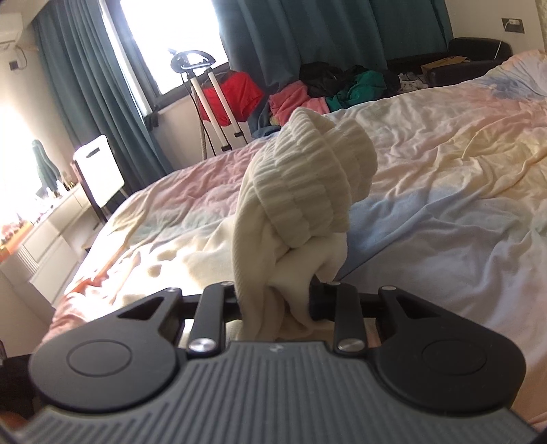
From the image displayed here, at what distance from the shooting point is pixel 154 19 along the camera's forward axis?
1317mm

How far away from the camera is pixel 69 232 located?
46.52 inches

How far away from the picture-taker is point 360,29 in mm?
1288

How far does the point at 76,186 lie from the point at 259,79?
4.472ft

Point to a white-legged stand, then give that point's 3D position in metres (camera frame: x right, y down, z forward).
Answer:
(207, 107), at (-0.350, -0.516, 1.129)

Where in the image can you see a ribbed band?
(308, 191)

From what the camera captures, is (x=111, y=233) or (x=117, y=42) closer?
(x=111, y=233)

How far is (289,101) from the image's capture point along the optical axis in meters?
1.35

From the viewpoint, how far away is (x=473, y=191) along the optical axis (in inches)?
11.19

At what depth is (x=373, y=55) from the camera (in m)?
1.37

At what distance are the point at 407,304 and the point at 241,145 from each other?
4.705 feet

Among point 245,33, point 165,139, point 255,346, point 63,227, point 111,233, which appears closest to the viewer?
point 255,346

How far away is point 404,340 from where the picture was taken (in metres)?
0.05

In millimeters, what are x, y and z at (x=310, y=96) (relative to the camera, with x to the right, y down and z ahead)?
(179, -675, 1343)

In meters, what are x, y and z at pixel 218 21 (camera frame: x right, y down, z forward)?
(-0.386, -1.231, 1.254)

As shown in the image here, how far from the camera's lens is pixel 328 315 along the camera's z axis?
0.320 feet

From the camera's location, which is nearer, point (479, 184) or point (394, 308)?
point (394, 308)

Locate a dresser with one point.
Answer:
[44,232]

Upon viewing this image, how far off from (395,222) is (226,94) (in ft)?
4.17

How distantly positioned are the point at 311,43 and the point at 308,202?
169.5 centimetres
